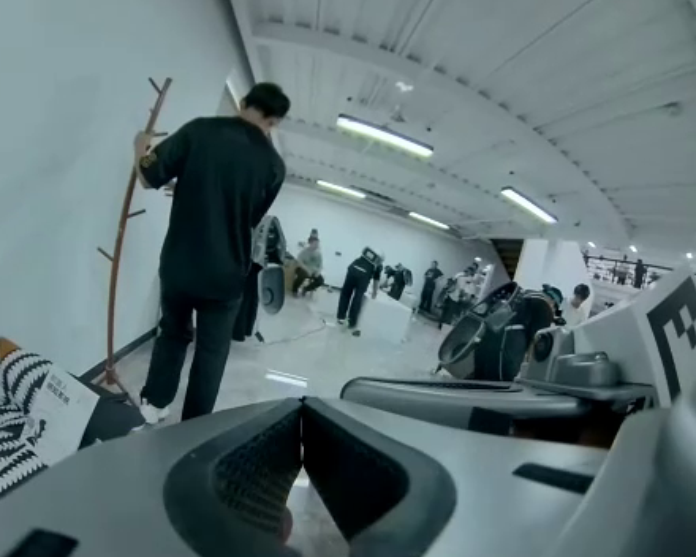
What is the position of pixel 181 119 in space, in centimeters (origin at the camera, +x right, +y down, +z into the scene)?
(-112.5, -114.4, 123.5)

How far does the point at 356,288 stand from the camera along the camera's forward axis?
3.559 m

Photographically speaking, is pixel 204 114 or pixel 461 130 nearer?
pixel 204 114

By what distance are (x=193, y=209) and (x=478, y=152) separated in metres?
3.499

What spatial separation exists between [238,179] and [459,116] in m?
2.681

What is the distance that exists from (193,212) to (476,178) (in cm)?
418.7

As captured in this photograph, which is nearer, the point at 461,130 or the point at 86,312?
the point at 86,312

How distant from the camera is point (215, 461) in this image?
0.049 m

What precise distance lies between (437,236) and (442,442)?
5436 mm

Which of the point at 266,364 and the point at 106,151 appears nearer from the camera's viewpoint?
the point at 106,151

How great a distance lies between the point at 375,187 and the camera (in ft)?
15.382

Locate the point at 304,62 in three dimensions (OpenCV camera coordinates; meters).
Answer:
(-0.364, -2.292, 1.989)

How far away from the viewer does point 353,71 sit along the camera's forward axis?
203.8 centimetres

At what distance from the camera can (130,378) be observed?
1.060m

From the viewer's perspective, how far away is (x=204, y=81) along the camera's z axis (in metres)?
1.339

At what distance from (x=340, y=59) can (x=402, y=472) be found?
2552 mm

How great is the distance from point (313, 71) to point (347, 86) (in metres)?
0.406

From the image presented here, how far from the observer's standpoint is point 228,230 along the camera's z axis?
85.7 centimetres

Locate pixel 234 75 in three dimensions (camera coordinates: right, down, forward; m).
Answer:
(-1.051, -2.084, 1.798)

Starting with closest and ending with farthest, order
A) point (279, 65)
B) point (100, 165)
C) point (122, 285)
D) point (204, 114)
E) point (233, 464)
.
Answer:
point (233, 464) < point (100, 165) < point (122, 285) < point (204, 114) < point (279, 65)

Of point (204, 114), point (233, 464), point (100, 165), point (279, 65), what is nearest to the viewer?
point (233, 464)

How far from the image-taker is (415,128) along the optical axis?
287.1cm

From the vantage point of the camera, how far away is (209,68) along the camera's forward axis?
132.6 cm
